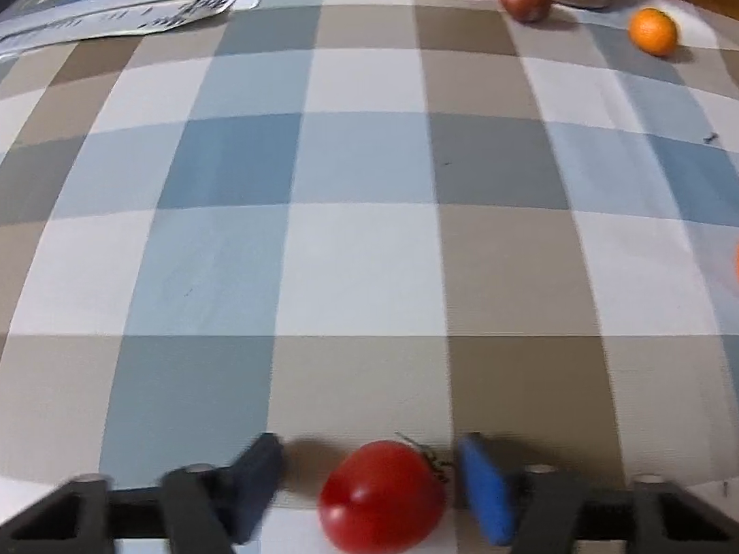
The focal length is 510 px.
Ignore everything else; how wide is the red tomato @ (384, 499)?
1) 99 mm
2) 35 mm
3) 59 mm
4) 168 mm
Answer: 2)
